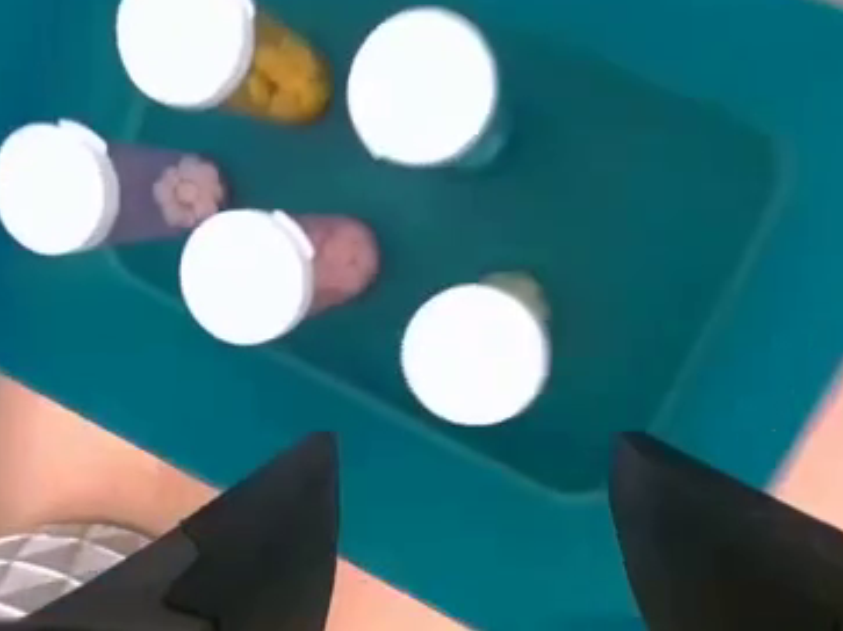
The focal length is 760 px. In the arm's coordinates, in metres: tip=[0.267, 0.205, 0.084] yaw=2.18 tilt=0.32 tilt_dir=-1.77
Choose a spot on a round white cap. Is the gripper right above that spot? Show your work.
Round white cap: pixel (474, 356)
Spot straight below the gripper: (502, 422)
Offset right in the picture: about -0.005 m
Offset up in the picture: about 0.012 m
Picture right, in the arm's axes = (cos(yaw), sin(yaw)) = (cos(2.18), sin(2.18)) = (-0.572, 0.820)
Picture up, in the arm's axes = (-sin(yaw), cos(yaw)) = (-0.820, -0.572)
Move = offset right * picture right + offset up * picture up = -0.005 * (-0.572, 0.820) + 0.012 * (-0.820, -0.572) = (-0.007, -0.011) m
New position = tip + move = (0.267, 0.205) + (-0.007, -0.011) = (0.260, 0.194) m
Length of the move = sqrt((-0.007)^2 + (-0.011)^2) = 0.013 m
Lined up (within 0.02 m)? 0.013 < 0.02, so yes
